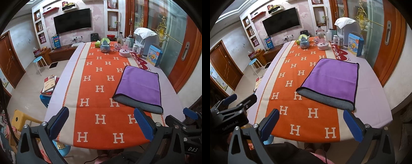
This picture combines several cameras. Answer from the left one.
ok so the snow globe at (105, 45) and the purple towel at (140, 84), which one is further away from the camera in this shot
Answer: the snow globe
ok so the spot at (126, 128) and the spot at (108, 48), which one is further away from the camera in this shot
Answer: the spot at (108, 48)
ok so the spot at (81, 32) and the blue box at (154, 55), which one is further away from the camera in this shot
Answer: the spot at (81, 32)
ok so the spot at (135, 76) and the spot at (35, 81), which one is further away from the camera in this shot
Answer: the spot at (35, 81)
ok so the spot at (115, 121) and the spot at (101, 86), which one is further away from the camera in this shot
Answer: the spot at (101, 86)
